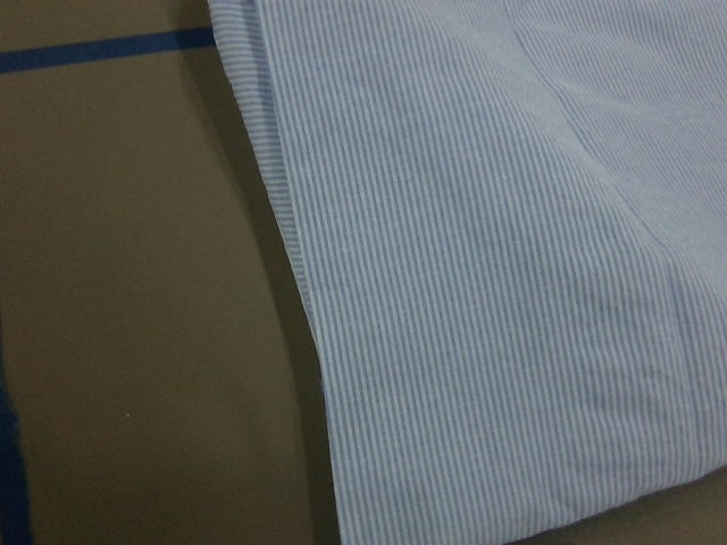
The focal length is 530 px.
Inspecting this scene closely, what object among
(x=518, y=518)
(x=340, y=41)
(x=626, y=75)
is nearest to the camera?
(x=518, y=518)

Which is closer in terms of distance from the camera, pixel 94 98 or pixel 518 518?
pixel 518 518

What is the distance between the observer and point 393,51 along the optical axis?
0.664 feet

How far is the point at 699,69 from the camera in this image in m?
0.257

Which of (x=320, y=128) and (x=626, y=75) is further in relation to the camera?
(x=626, y=75)

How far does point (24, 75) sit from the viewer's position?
215 millimetres

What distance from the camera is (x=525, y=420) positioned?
18.8cm

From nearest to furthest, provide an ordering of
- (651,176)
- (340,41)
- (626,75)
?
1. (340,41)
2. (651,176)
3. (626,75)

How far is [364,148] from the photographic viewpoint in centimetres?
20.2

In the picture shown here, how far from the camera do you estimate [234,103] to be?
0.736 ft

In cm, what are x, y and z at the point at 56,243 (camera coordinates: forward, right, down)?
(20.0, -11.7, -1.2)

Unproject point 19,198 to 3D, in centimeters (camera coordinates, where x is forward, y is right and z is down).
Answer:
(20.2, -13.2, -3.0)

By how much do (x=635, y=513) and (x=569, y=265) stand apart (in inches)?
3.94

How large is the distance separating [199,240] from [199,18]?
10.2cm

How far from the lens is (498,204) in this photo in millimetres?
194

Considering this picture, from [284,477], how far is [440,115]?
145 mm

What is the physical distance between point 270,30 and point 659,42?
0.189 metres

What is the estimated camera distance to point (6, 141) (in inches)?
8.15

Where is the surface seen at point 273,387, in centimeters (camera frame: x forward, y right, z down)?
(19.8, -3.4, 4.2)

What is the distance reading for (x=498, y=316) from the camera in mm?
192

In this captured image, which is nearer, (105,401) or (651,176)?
(105,401)

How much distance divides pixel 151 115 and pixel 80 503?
0.492 feet

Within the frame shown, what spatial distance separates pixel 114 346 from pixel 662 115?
10.07 inches
